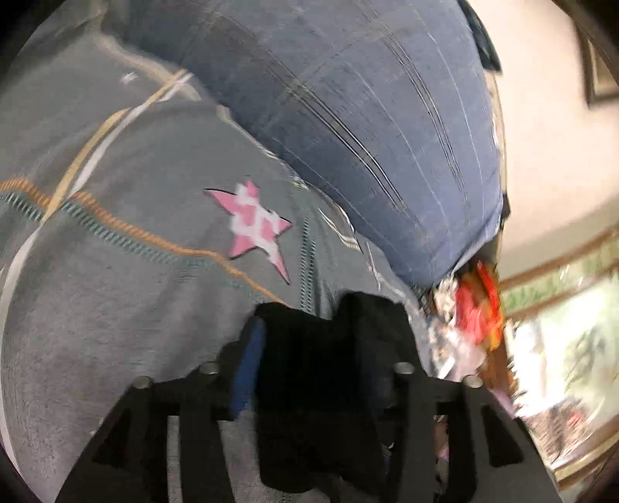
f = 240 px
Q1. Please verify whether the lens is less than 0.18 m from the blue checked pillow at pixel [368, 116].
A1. Nope.

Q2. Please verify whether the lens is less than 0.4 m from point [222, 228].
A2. Yep.

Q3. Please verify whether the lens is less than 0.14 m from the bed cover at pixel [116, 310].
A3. Yep.

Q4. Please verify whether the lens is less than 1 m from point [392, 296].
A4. Yep.

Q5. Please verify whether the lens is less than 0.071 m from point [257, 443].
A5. Nope.

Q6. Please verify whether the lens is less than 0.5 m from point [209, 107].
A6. Yep.

